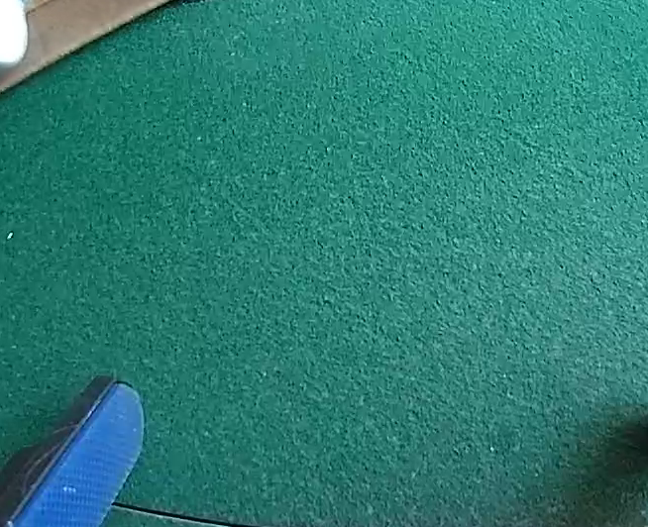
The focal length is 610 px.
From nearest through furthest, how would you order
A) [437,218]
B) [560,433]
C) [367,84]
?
[560,433] < [437,218] < [367,84]

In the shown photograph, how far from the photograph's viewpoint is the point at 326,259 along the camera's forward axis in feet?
0.438

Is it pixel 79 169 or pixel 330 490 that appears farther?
pixel 79 169

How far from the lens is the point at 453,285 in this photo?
12.7cm

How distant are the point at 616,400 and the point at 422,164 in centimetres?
7.0

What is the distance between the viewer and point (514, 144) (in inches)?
5.60

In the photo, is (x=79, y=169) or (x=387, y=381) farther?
(x=79, y=169)

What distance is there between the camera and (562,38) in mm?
158

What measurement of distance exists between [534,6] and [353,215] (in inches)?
3.61

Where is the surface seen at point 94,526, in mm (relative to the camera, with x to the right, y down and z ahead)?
(-40, 46, 93)

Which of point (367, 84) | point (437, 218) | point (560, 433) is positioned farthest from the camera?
point (367, 84)

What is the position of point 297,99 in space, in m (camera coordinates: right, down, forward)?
(-0.007, -0.043, 0.156)

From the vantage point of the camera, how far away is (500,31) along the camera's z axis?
0.528 ft

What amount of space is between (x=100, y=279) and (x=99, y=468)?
0.052 metres

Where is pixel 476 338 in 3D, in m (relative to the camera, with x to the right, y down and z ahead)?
(0.031, 0.016, 0.121)

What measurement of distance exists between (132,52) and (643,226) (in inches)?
5.98

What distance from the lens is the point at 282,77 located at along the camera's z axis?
0.528ft

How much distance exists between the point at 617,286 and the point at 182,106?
120 millimetres

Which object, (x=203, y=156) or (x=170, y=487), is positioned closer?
(x=170, y=487)

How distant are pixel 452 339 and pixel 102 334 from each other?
0.251 feet

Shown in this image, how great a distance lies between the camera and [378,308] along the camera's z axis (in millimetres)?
127

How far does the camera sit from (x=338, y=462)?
0.113 metres

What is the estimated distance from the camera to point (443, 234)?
0.133m
